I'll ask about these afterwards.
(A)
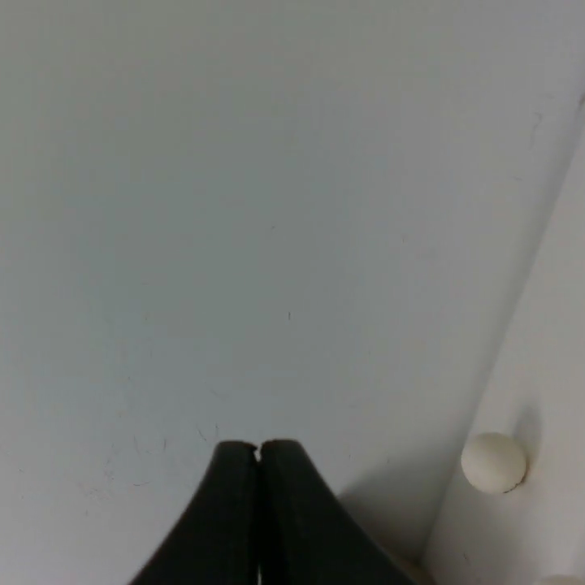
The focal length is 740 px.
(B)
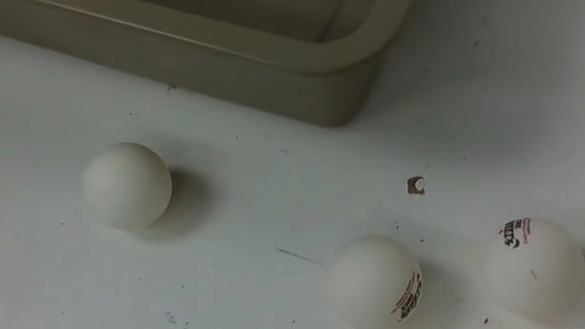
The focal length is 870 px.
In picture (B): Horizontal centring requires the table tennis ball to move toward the right.
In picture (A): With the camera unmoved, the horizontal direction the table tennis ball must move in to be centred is left.
